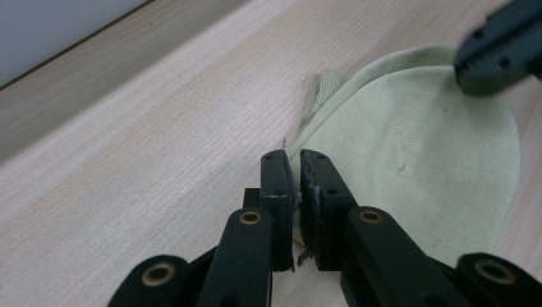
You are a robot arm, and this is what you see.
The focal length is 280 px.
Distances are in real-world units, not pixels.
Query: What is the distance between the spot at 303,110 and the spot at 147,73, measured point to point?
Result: Between the spot at 303,110 and the spot at 147,73, the distance is 7.8 cm.
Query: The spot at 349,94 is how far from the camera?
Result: Measured from the camera, the spot at 349,94 is 11.4 cm away.
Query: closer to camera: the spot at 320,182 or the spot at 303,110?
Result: Of the spot at 320,182 and the spot at 303,110, nearest the camera position is the spot at 320,182.
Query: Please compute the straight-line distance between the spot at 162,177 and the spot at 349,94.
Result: distance from the spot at 162,177 to the spot at 349,94 is roughly 8.6 cm
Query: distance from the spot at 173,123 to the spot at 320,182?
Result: The real-world distance between the spot at 173,123 and the spot at 320,182 is approximately 8.1 cm.
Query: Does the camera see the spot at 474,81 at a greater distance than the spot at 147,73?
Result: no
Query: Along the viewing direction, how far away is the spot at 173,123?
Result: From the lens, the spot at 173,123 is about 12.8 cm away.
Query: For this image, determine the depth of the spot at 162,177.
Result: The distance from the camera to the spot at 162,177 is 11.9 cm.
